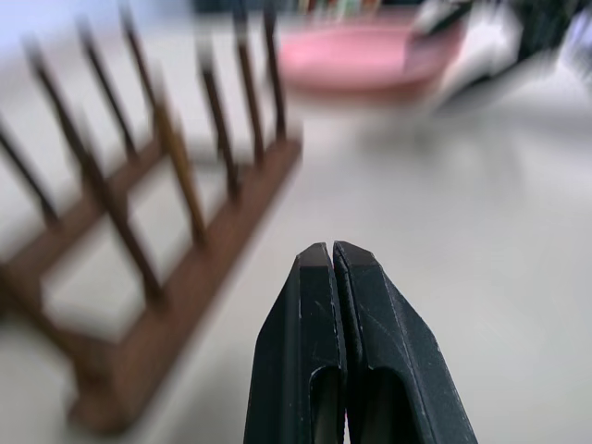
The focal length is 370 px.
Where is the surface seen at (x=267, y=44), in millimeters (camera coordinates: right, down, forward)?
(-17, -106, 215)

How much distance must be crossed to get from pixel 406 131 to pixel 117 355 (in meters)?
0.222

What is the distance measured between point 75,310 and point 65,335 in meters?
0.054

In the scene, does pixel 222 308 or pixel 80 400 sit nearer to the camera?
pixel 80 400

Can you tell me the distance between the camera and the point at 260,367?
6.2 centimetres

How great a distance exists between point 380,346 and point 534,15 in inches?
10.35

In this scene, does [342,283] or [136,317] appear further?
[136,317]

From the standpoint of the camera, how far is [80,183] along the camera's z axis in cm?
25.4

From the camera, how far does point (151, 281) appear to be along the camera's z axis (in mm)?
138

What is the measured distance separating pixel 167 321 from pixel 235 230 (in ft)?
0.180

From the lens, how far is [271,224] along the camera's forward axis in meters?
0.201

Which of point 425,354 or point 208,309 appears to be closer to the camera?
point 425,354

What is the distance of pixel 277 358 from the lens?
0.204ft

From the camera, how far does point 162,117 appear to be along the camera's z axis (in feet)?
0.434

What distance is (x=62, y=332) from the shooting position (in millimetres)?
120

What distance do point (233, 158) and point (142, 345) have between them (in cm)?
9.7

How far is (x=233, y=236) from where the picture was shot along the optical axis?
0.573 feet

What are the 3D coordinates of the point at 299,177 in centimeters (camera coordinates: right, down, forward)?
(0.2, -3.0, 23.2)

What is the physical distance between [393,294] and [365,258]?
11mm

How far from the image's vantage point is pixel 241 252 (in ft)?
0.587

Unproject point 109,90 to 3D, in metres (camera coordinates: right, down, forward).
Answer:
(-0.121, -0.087, 0.234)

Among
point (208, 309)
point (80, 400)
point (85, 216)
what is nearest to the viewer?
point (80, 400)

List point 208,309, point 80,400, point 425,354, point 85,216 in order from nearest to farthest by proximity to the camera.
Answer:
point 425,354 < point 80,400 < point 208,309 < point 85,216
